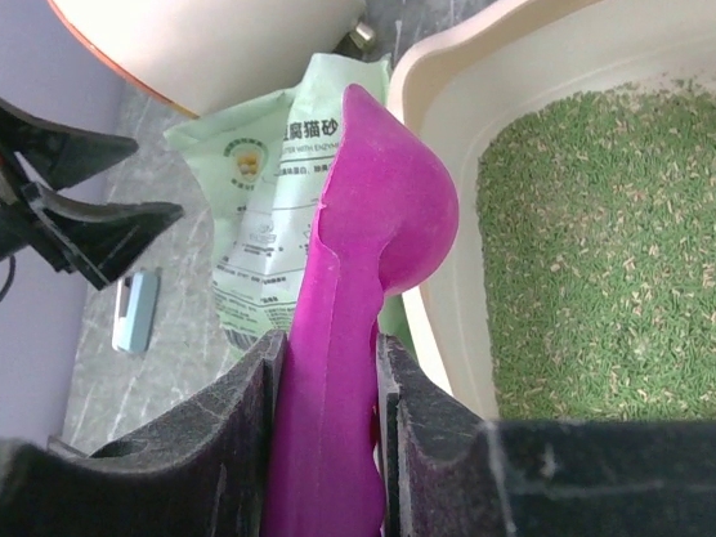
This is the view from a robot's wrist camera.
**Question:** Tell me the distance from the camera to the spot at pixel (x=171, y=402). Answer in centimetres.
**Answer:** 67.5cm

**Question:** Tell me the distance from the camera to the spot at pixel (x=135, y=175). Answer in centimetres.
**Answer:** 80.1cm

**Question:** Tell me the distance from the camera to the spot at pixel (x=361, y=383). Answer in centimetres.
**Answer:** 12.1cm

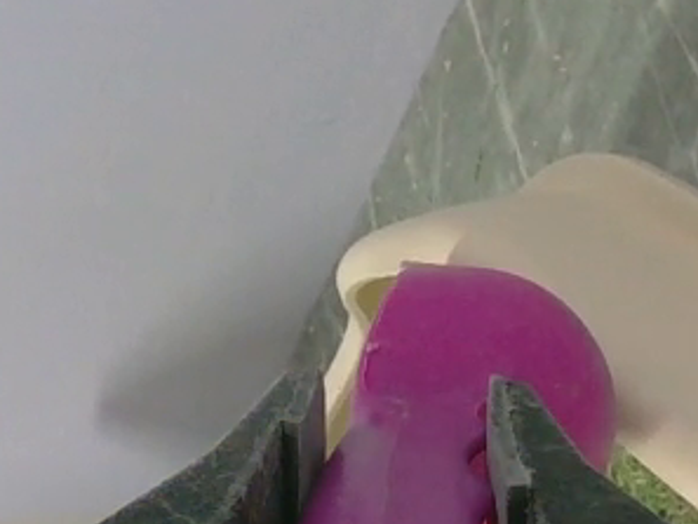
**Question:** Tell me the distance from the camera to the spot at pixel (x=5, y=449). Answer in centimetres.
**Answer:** 73.9cm

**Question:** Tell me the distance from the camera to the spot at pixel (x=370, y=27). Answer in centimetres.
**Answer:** 56.7cm

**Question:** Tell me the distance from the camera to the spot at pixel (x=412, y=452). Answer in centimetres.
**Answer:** 13.1cm

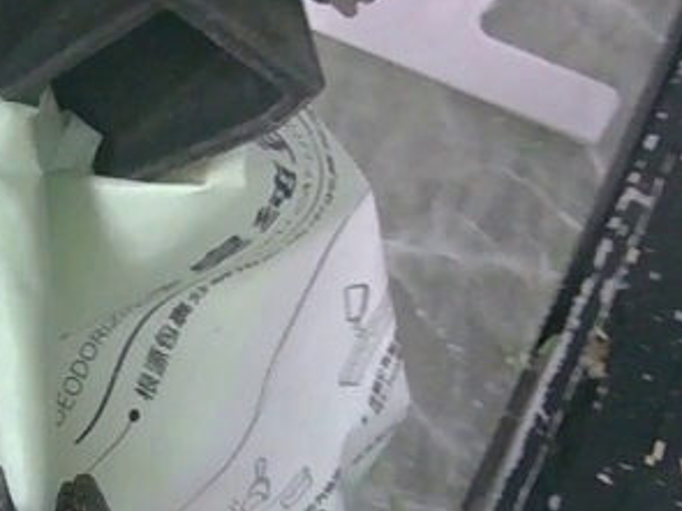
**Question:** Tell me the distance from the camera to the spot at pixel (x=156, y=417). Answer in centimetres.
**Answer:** 17.7cm

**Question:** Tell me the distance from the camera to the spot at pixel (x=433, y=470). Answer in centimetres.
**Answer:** 35.7cm

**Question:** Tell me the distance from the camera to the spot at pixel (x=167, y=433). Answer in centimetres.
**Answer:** 18.0cm

